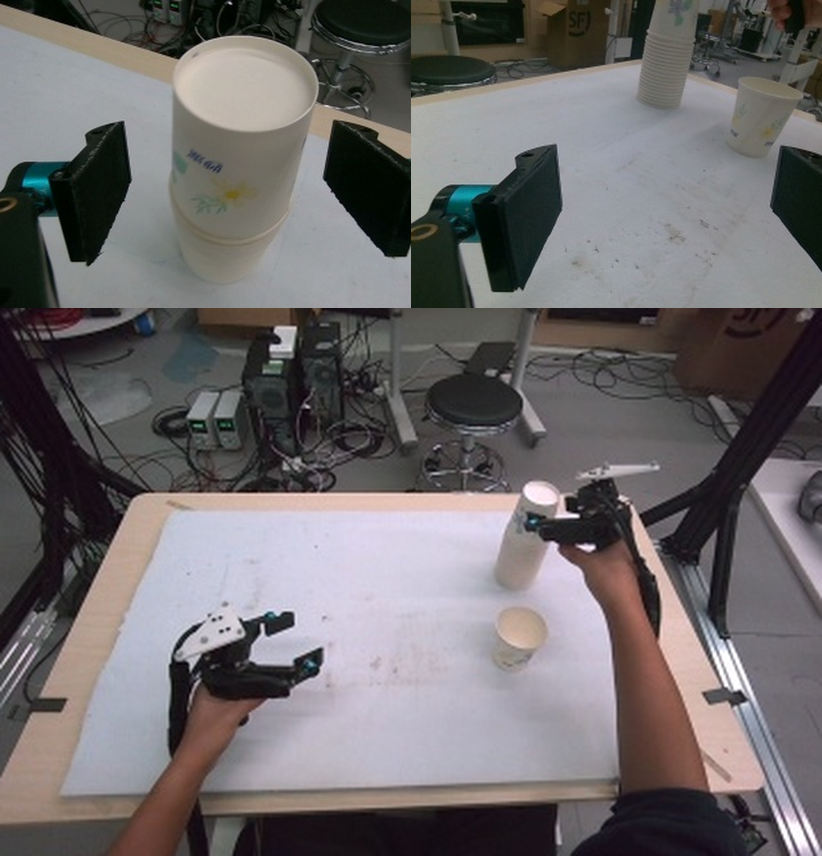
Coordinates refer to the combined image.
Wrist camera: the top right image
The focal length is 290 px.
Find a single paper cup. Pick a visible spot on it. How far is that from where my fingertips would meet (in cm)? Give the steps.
Where the fingertips would meet: at (665, 178), depth: about 11.4 cm
Single paper cup: at (762, 114), depth: about 32.1 cm
Ahead = object depth - fingertip depth = 32.1 - 11.4 = 20.7 cm
Right of the fingertips: about 12.6 cm
Down from the fingertips: about -5.7 cm
Distance = sqrt(ahead^2 + right^2 + down^2) = sqrt(20.7^2 + 12.6^2 + (-5.7)^2) = 24.9 cm
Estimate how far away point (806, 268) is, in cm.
21.5
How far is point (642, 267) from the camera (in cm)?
19.4
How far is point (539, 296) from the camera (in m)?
0.17
